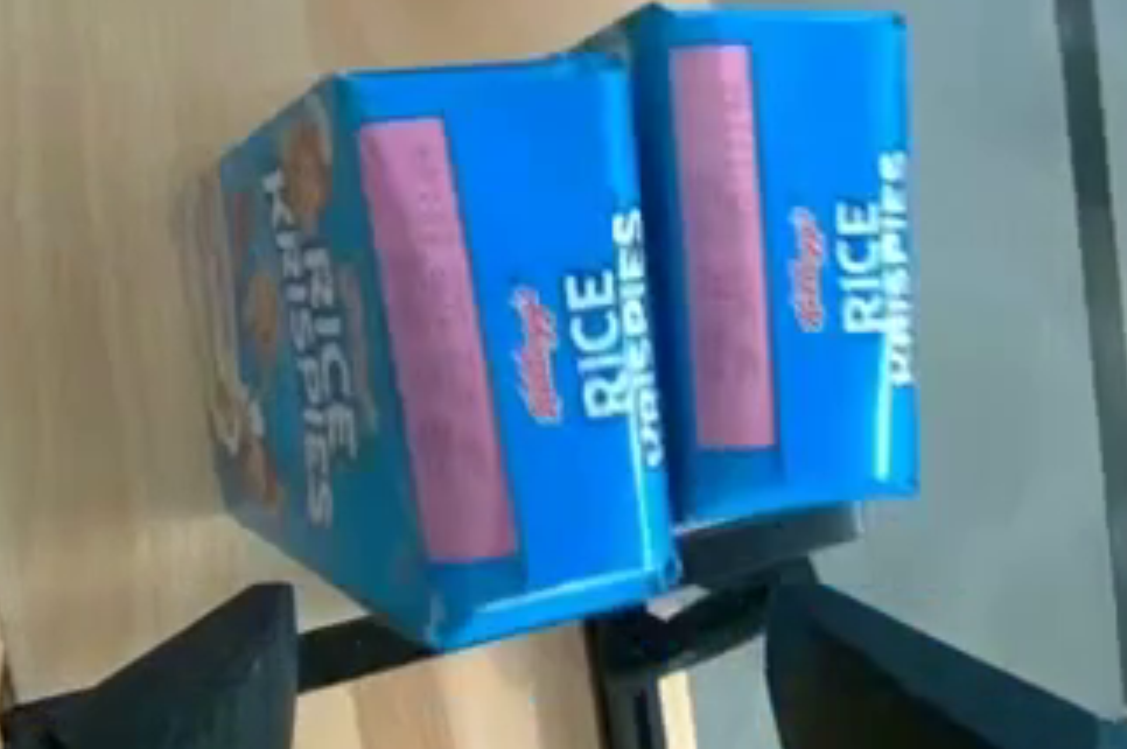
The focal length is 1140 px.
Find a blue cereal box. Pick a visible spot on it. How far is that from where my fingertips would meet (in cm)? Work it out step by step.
Where the fingertips would meet: pixel (545, 627), depth: about 10.9 cm
Blue cereal box: pixel (435, 414), depth: about 13.7 cm
Forward = object depth - fingertip depth = 13.7 - 10.9 = 2.8 cm
Right of the fingertips: about -1.1 cm
Down from the fingertips: about -2.1 cm
Total distance = sqrt(forward^2 + right^2 + down^2) = sqrt(2.8^2 + (-1.1)^2 + (-2.1)^2) = 3.7 cm
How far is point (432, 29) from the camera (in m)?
0.264
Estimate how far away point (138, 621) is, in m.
0.249
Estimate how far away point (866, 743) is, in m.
0.084
